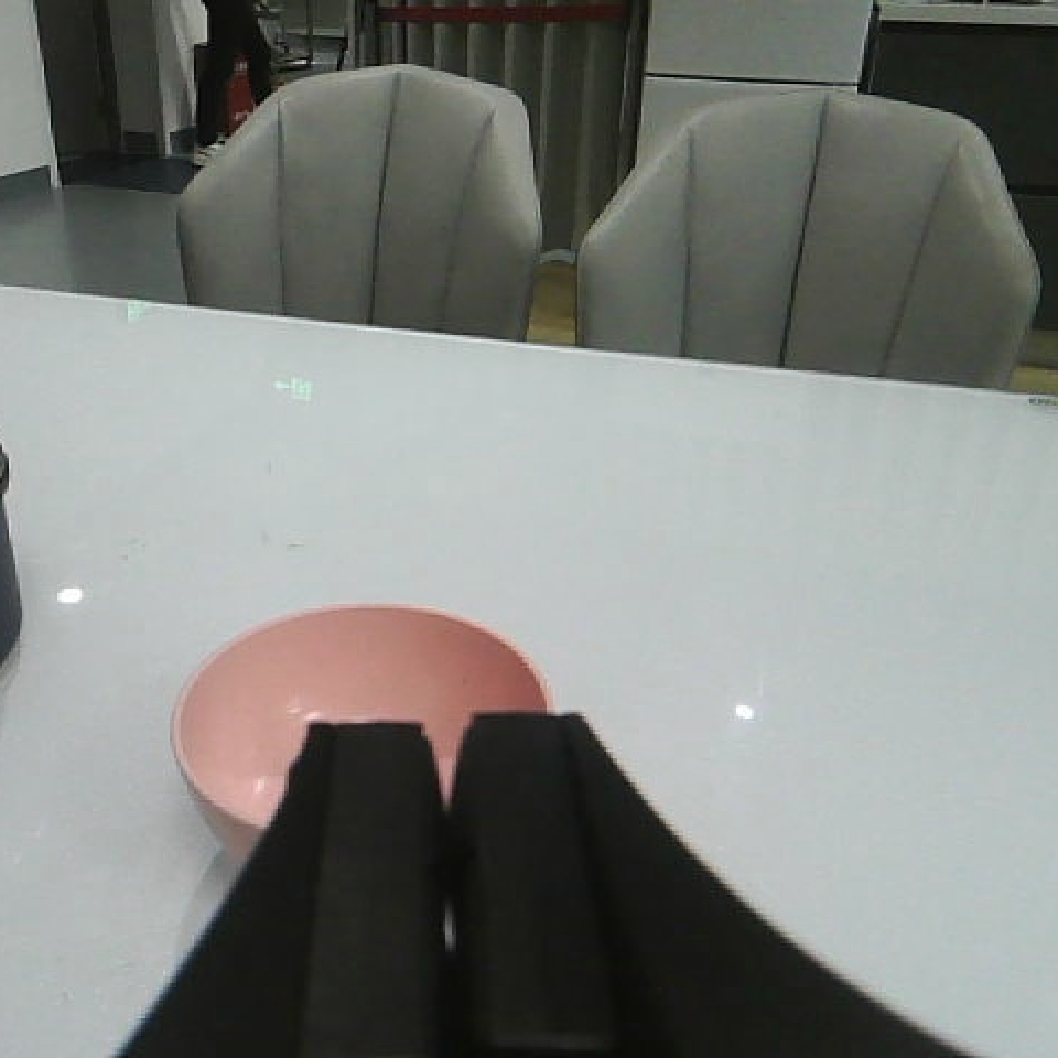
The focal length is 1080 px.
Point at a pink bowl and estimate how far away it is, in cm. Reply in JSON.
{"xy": [342, 662], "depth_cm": 43.9}
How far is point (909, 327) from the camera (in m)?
1.19
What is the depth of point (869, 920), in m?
0.38
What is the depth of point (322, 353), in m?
0.91
